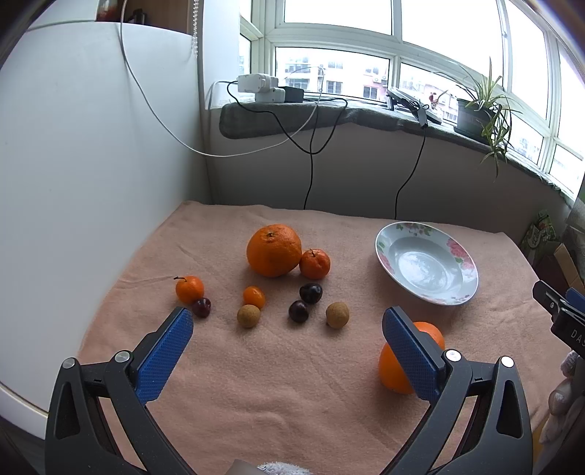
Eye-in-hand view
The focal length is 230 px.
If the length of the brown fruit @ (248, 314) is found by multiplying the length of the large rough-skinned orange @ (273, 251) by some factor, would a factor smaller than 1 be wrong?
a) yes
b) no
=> b)
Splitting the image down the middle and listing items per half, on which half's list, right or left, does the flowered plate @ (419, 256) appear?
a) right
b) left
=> a)
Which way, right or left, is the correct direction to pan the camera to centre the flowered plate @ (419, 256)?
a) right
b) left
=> a)
